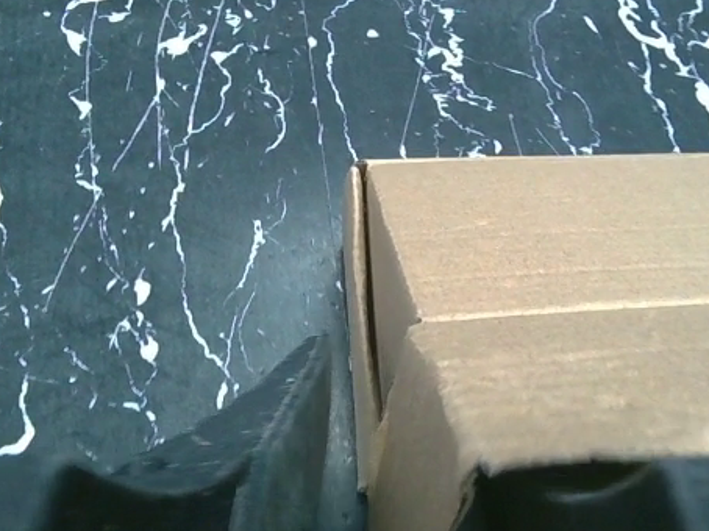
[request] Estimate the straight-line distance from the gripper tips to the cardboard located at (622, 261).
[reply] 6.0 centimeters
